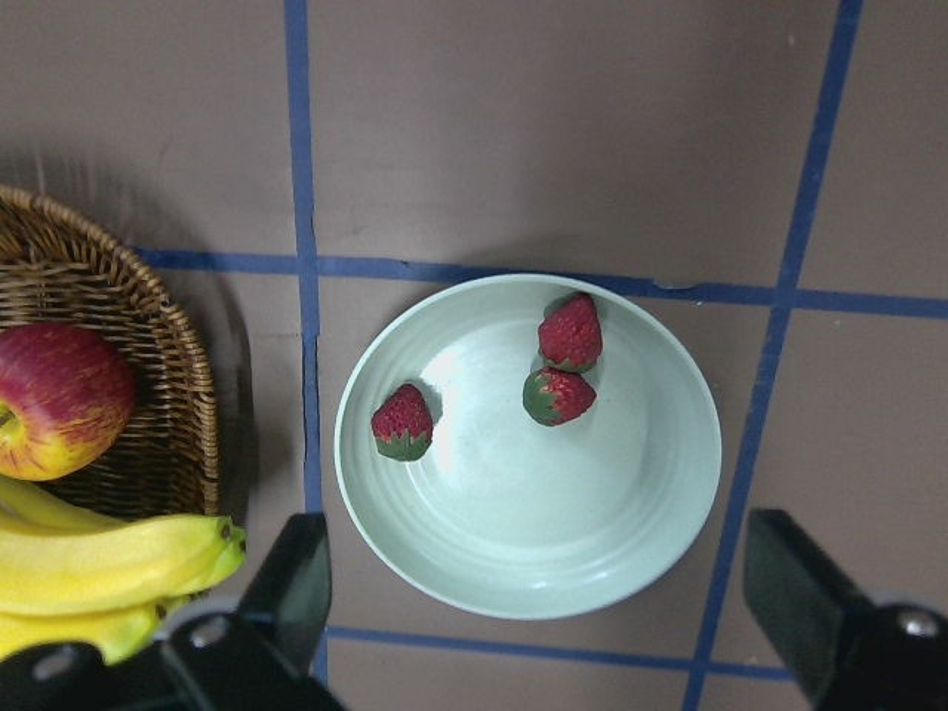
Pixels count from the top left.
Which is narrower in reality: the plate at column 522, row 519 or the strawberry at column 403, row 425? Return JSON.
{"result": "strawberry"}
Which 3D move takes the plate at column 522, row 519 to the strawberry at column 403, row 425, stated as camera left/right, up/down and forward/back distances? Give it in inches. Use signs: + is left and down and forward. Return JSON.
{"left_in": 2.4, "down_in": -2.2, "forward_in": -1.8}
